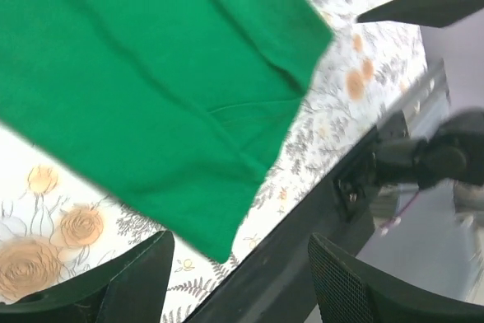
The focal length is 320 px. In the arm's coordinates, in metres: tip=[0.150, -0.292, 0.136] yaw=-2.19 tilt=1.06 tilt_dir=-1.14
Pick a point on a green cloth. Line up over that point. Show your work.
Green cloth: pixel (168, 100)
Going straight down, the gripper lands at: (132, 221)
Error right in the image: about 0.025 m
Error up in the image: about 0.094 m
Image right, in the arm's axes = (cos(yaw), sin(yaw)) = (cos(-2.19), sin(-2.19)) = (-0.580, -0.814)
Image up, in the arm's axes = (-sin(yaw), cos(yaw)) = (0.814, -0.580)
Move = error right * image right + error up * image up = 0.025 * (-0.580, -0.814) + 0.094 * (0.814, -0.580) = (0.062, -0.075) m
Target = tip + move = (0.150, -0.292) + (0.062, -0.075) = (0.212, -0.367) m
Distance to move = sqrt(0.062^2 + (-0.075)^2) = 0.097 m
Lined up to begin with (within 0.02 m)? 0.097 >= 0.02, so no
